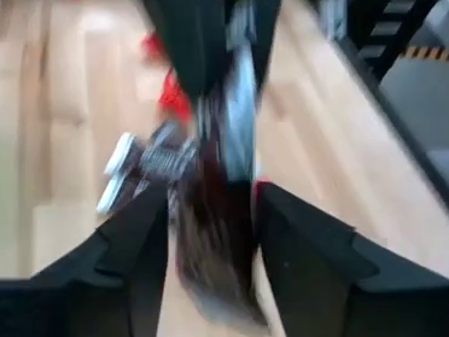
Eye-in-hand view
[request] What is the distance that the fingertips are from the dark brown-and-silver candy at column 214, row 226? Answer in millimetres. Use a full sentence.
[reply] The dark brown-and-silver candy at column 214, row 226 sits 8 millimeters from the gripper's fingertips.
